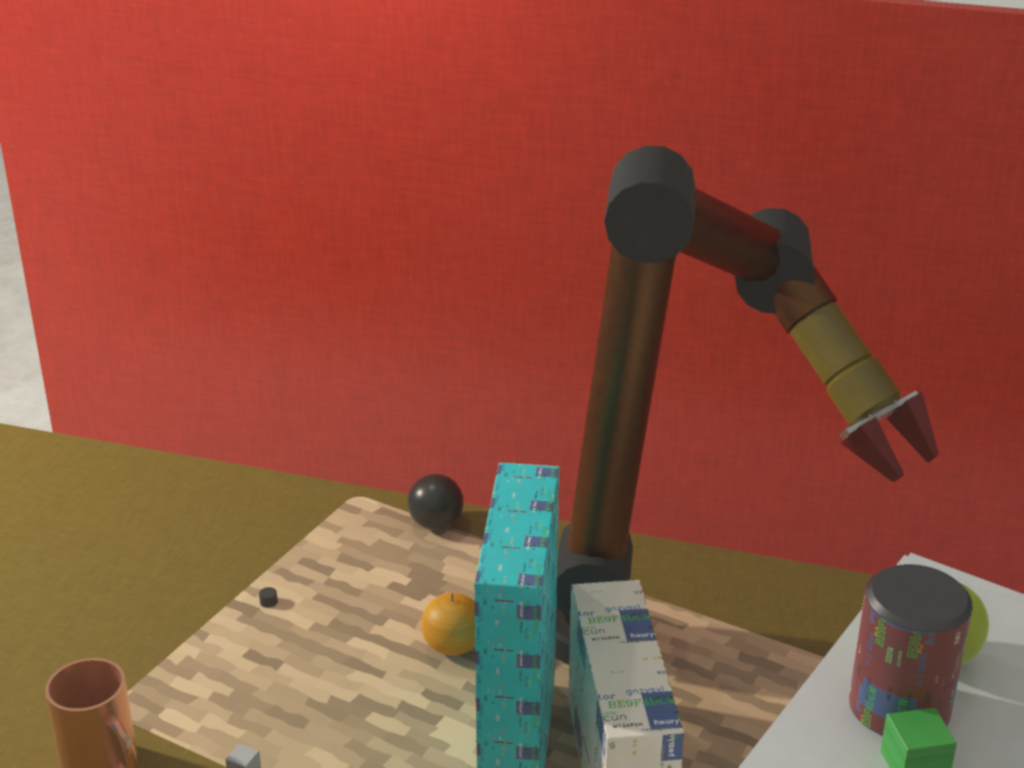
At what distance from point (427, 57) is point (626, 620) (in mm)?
735

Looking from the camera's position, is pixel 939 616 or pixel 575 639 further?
pixel 575 639

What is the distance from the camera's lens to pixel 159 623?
167.1cm

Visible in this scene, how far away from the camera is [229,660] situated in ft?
5.31

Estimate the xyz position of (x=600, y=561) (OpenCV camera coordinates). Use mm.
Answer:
(89, 179, 1550)

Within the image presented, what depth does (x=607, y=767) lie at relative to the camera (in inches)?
52.19

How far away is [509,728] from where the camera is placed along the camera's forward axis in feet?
4.51

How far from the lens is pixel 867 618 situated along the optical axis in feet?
3.55

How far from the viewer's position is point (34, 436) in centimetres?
199.2

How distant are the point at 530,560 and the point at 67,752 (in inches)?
19.14

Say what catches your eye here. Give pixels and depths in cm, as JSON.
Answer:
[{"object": "cube", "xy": [917, 740], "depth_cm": 105.8}, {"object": "ball", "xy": [435, 501], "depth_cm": 177.7}]

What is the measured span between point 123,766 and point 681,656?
1.902 feet

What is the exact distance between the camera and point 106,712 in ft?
4.65

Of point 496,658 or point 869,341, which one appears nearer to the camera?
point 496,658

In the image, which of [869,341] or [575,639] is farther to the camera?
[869,341]

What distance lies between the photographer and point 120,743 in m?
1.45

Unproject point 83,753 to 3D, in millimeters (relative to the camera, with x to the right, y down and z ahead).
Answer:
(-400, 345, 1430)

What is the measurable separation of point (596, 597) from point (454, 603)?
0.20m
